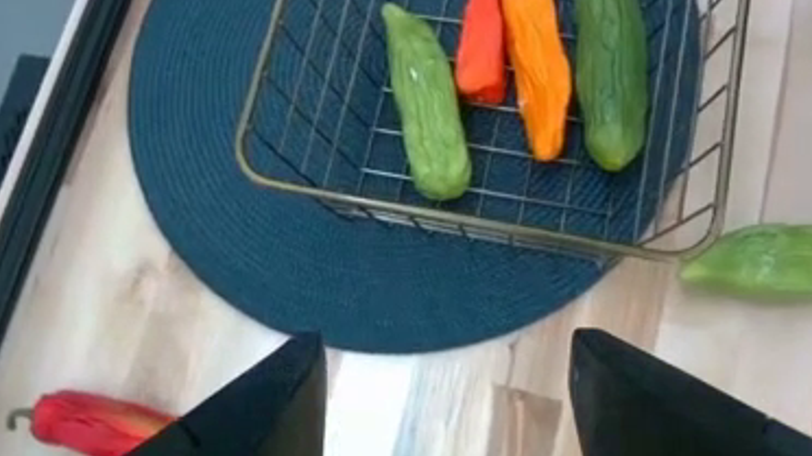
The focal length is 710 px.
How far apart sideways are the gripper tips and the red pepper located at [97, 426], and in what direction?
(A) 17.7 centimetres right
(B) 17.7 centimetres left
B
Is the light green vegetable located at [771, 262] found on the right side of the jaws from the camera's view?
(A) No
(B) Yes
B
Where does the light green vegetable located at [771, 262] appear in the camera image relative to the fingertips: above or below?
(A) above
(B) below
A
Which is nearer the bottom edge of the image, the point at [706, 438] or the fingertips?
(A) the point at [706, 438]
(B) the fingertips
A
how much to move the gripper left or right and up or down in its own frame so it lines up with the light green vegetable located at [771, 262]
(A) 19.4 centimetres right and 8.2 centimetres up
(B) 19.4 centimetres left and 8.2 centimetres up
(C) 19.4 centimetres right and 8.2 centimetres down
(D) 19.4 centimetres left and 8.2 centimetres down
C
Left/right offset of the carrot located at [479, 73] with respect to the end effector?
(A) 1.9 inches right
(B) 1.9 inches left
A
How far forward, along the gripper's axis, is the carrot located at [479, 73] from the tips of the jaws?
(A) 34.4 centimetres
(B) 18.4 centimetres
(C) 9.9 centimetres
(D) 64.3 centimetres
A
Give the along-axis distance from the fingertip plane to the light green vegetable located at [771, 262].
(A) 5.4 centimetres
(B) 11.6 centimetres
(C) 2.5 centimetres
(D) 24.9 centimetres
D
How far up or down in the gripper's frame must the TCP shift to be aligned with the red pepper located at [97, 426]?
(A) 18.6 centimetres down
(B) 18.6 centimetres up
A
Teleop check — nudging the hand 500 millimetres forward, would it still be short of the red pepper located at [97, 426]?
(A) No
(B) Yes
A
